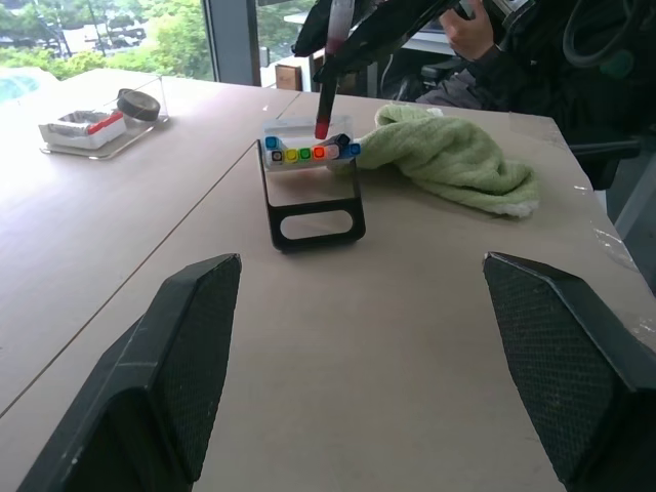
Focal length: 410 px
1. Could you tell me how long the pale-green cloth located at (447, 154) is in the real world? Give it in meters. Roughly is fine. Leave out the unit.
0.16
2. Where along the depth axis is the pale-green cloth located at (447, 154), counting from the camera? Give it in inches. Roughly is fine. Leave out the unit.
15
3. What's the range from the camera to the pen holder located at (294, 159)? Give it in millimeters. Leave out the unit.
293
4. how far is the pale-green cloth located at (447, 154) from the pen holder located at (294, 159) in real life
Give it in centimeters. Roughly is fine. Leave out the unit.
17
